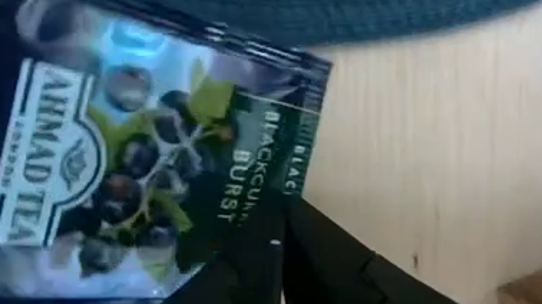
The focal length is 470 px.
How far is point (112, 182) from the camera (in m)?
0.089
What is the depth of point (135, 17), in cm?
8.8
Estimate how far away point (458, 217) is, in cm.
11.9
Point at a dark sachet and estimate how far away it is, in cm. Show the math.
Location: (132, 115)
Endpoints: (86, 299), (154, 3)
Apparent size = sqrt((154 - 86)**2 + (299 - 3)**2) = 304 px
Actual size ~ 5.9 cm
Depth = focal length * actual size / apparent size = 470 * 5.9 / 304 = 9.1 cm
